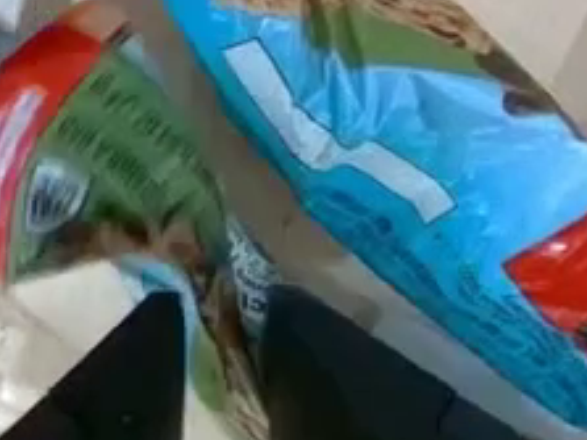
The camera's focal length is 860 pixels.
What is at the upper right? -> It is a shiny, mostly blue plastic package.
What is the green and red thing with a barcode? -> A printed plastic package
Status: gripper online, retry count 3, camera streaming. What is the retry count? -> The retry count is 3.
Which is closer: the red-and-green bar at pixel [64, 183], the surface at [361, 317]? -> the red-and-green bar at pixel [64, 183]
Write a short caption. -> Two colorful plastic food packages lie close together near a dark gripper.
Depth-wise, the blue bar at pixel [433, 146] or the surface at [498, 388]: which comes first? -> the blue bar at pixel [433, 146]
